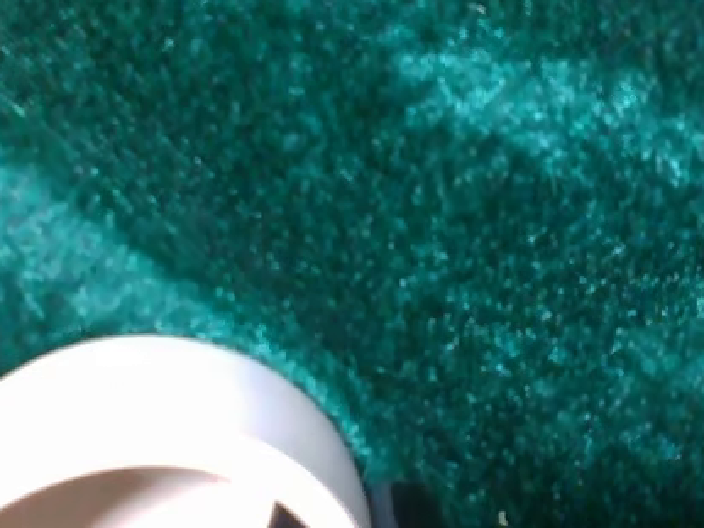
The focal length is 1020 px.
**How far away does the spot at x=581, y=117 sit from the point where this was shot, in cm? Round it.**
12 cm

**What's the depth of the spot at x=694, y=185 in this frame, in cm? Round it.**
12 cm

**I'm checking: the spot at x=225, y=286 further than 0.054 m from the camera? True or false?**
True

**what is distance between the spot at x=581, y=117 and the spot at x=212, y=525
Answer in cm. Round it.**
6 cm

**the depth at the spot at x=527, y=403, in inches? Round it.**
5 in

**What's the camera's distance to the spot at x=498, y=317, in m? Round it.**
0.12 m

